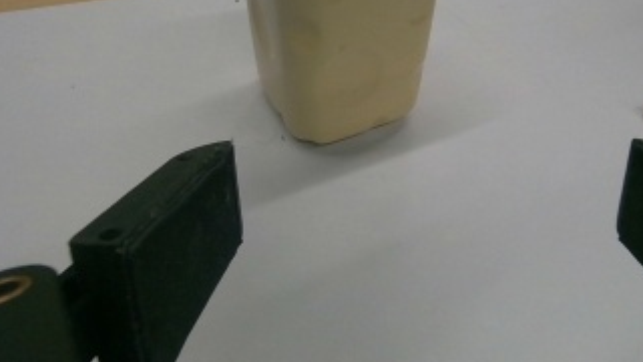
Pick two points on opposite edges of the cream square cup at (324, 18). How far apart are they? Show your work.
Physical size: about 9.3 cm
Edges: (250, 18), (431, 18)
Size in pixels = 431 - 250 = 181 px
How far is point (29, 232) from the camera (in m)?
0.196
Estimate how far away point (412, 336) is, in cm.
17.8
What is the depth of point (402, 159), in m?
0.246
